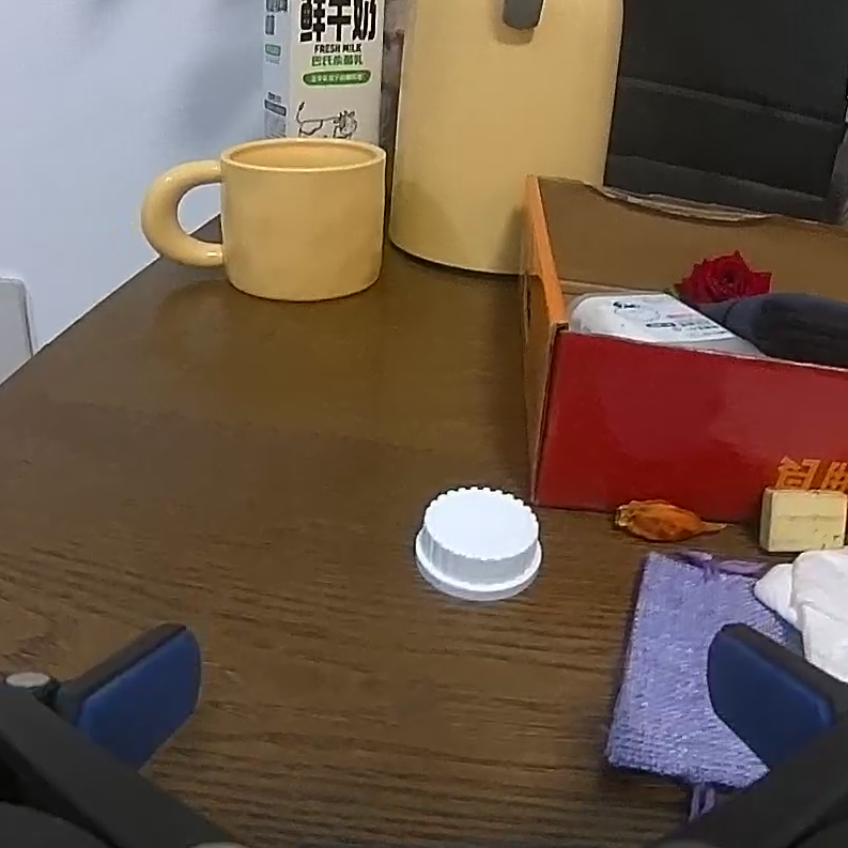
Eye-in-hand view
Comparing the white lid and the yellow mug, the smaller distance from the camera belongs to the white lid.
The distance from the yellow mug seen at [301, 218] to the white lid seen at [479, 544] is 243 mm.
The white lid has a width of 40 mm.
